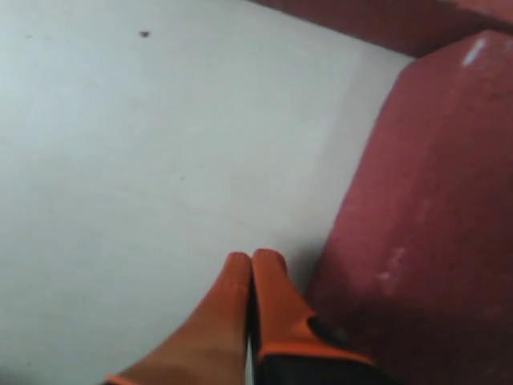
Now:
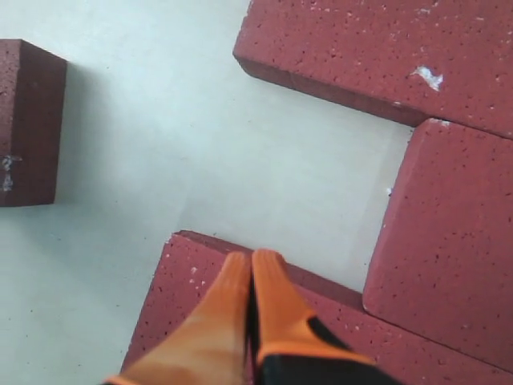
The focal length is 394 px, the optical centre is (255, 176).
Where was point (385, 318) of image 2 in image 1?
out of view
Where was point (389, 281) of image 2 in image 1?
out of view
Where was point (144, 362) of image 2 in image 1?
on the gripper
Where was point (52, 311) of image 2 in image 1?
out of view
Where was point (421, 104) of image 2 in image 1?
out of view
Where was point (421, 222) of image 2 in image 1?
out of view
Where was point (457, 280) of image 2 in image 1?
out of view
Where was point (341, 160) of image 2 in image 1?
out of view
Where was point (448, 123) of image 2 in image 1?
out of view
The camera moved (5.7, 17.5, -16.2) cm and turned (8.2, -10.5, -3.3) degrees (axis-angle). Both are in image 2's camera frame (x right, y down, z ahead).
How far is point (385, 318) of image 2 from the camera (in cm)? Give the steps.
Match in image 1: out of view, so can't triangulate
Depth ≈ 23.3 cm
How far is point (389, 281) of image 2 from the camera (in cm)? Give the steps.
Match in image 1: out of view, so can't triangulate
Depth ≈ 23.3 cm
